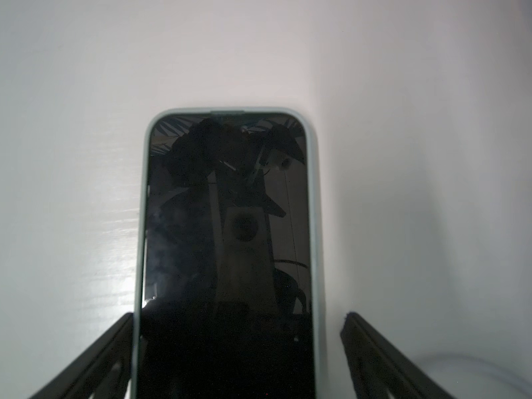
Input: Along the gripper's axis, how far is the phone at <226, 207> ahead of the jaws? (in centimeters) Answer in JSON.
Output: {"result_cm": 2.2}
